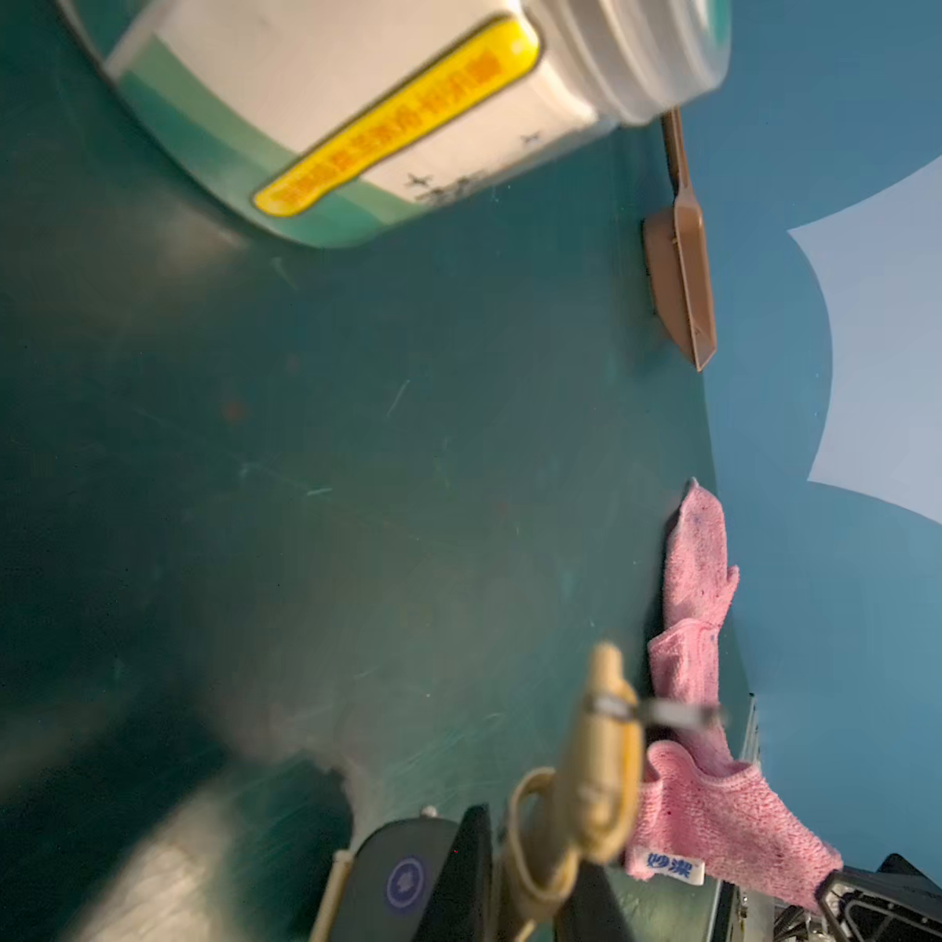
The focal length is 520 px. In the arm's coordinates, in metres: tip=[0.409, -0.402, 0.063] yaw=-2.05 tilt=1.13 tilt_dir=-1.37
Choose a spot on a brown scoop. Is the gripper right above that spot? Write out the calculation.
Brown scoop: at (677, 227)
Going straight down, the gripper lands at: (337, 766)
Error right in the picture ≈ 0.211 m
Error up in the picture ≈ 0.239 m
Picture right, in the arm's axes = (cos(yaw), sin(yaw)) = (cos(-2.05), sin(-2.05)) = (-0.461, -0.887)
Picture up, in the arm's axes = (-sin(yaw), cos(yaw)) = (0.887, -0.461)
Move = error right × picture right + error up × picture up = 0.211 × (-0.461, -0.887) + 0.239 × (0.887, -0.461) = (0.115, -0.297) m
Target = tip + move = (0.409, -0.402) + (0.115, -0.297) = (0.524, -0.699) m
Length of the move = √(0.115² + (-0.297)²) = 0.318 m
Lined up (within 0.02 m)? 0.318 ≥ 0.02, so no
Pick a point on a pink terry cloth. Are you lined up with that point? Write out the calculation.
Pink terry cloth: at (713, 816)
Going straight down, the gripper lands at: (337, 766)
Error right in the picture ≈ 0.209 m
Error up in the picture ≈ -0.070 m
Picture right, in the arm's axes = (cos(yaw), sin(yaw)) = (cos(-2.05), sin(-2.05)) = (-0.461, -0.887)
Picture up, in the arm's axes = (-sin(yaw), cos(yaw)) = (0.887, -0.461)
Move = error right × picture right + error up × picture up = 0.209 × (-0.461, -0.887) + (-0.070) × (0.887, -0.461) = (-0.158, -0.153) m
Target = tip + move = (0.409, -0.402) + (-0.158, -0.153) = (0.251, -0.555) m
Length of the move = √((-0.158)² + (-0.153)²) = 0.220 m
Lined up (within 0.02 m)? 0.220 ≥ 0.02, so no
